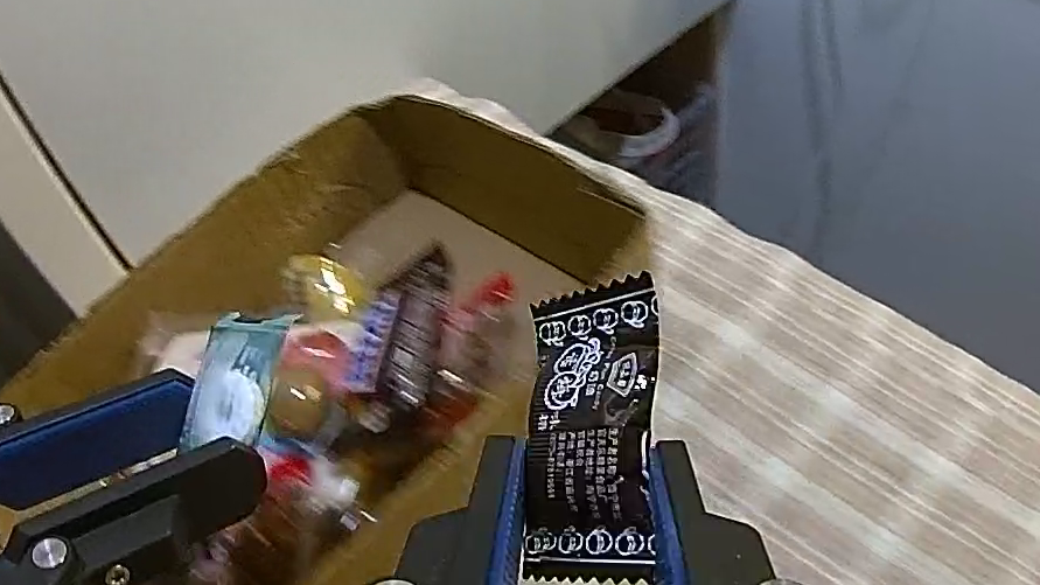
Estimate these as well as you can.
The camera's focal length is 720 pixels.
In this shot, the vertical image direction of the cardboard box near (353, 165) with respect to the black snack packet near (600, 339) is up.
Pushing the black snack packet to the cardboard box near (353, 165) moves it, in depth from the camera, farther
For the black snack packet to get to the cardboard box near (353, 165), it must be dragged across the image to the left.
